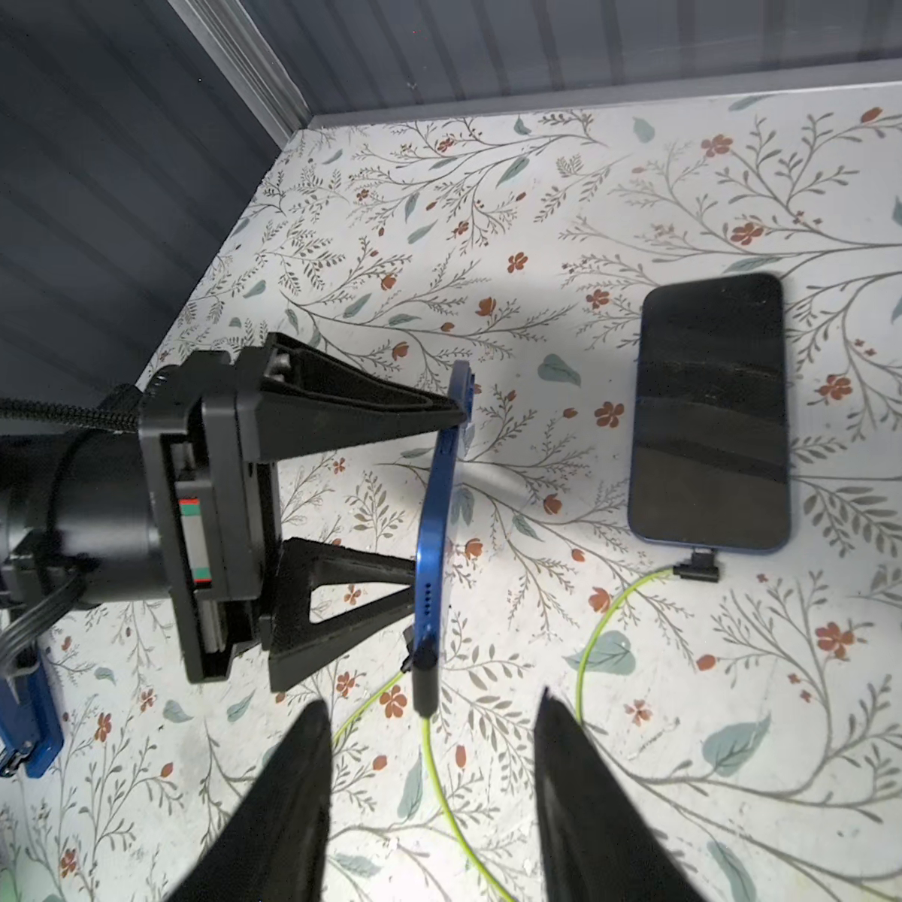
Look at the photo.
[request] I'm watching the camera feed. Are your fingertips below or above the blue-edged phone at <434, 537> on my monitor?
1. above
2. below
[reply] 2.
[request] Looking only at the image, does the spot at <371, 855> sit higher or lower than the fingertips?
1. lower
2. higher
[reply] 1.
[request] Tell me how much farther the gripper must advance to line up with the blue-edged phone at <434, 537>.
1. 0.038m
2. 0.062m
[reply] 2.
